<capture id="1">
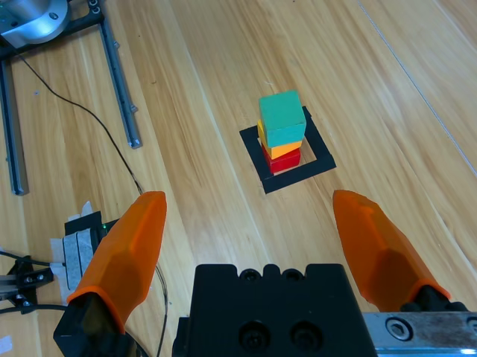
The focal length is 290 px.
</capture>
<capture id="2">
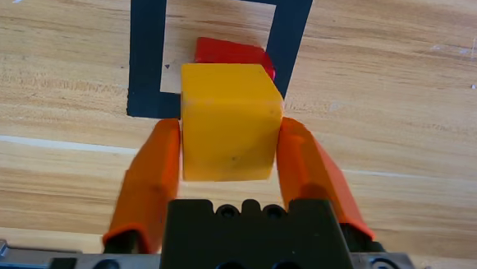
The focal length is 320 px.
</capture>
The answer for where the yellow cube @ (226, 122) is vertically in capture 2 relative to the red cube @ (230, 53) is down.
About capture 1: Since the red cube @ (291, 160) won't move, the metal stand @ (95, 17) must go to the right in the image to meet it.
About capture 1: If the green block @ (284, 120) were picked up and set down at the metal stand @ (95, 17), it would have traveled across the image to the left.
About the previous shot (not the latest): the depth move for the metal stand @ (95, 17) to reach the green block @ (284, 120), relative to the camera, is closer
